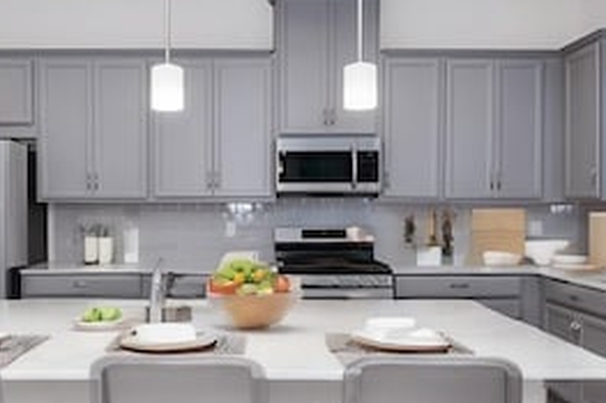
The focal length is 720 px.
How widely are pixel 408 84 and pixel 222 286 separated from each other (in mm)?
3097

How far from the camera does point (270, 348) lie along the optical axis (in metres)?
2.09

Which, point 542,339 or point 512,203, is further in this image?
point 512,203

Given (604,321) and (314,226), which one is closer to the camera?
(604,321)

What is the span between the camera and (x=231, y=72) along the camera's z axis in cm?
492

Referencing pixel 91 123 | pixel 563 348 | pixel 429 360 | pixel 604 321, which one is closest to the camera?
pixel 429 360

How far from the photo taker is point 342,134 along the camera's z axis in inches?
194

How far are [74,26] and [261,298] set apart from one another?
3.63m

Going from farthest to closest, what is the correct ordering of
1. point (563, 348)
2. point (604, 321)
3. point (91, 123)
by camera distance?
1. point (91, 123)
2. point (604, 321)
3. point (563, 348)

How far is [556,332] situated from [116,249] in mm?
3008

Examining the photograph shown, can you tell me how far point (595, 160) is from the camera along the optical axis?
4.75 meters

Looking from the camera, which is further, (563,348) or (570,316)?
(570,316)

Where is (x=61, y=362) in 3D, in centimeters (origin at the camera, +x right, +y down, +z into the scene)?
(-65, 43, 184)

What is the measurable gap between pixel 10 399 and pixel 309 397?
3.08 ft

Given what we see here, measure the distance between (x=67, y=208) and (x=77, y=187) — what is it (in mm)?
369

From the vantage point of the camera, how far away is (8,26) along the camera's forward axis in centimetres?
509

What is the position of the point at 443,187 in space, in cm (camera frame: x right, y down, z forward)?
(96, -9, 510)

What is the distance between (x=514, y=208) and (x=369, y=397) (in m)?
4.02

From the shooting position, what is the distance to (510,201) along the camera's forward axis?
5.16m

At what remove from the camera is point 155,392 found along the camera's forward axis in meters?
1.62

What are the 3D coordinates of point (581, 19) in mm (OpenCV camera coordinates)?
(2029, -1340, 5527)

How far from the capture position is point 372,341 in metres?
2.05

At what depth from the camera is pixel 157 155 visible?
487cm
